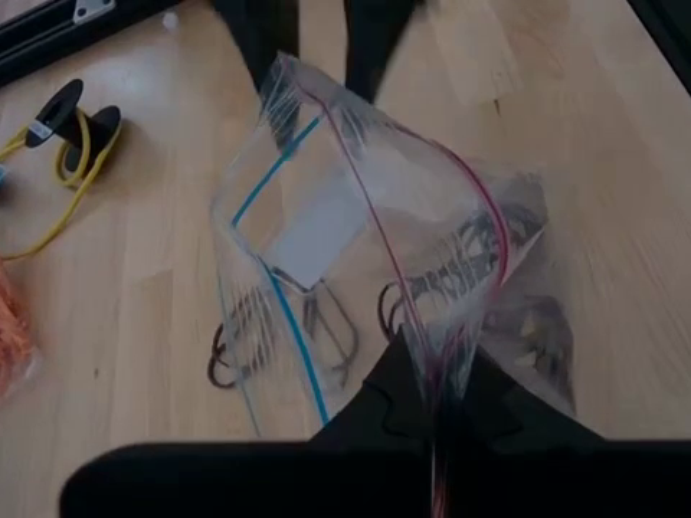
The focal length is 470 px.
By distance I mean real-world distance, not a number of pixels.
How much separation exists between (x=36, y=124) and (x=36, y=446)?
241 millimetres

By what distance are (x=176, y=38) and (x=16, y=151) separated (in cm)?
18.5

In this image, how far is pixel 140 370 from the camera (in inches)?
11.95

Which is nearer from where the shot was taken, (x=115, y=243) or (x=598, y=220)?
(x=598, y=220)

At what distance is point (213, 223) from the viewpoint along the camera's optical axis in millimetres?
329

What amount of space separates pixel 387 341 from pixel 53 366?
23.9cm

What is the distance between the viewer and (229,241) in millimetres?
318

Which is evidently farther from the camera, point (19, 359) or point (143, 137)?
point (143, 137)

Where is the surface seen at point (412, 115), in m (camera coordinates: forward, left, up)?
(0.300, -0.044, 0.093)

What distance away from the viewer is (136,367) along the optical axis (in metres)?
0.306

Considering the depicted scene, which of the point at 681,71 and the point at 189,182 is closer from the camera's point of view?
the point at 681,71

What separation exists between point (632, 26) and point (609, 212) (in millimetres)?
126

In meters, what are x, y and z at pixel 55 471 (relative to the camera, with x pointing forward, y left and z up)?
(0.298, 0.176, -0.130)

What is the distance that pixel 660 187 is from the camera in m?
0.221

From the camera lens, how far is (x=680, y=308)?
0.197 meters

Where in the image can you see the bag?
[356, 216]

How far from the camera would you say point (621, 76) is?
25.3cm

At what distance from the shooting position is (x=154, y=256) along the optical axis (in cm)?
33.9
